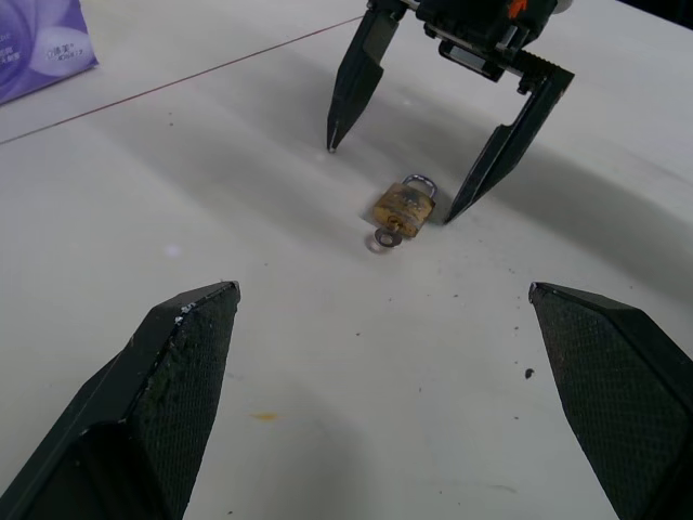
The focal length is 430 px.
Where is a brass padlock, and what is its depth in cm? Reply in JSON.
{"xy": [403, 210], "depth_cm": 19.6}
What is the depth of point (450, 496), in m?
0.13
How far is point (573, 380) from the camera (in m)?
0.09
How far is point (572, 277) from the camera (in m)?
0.20
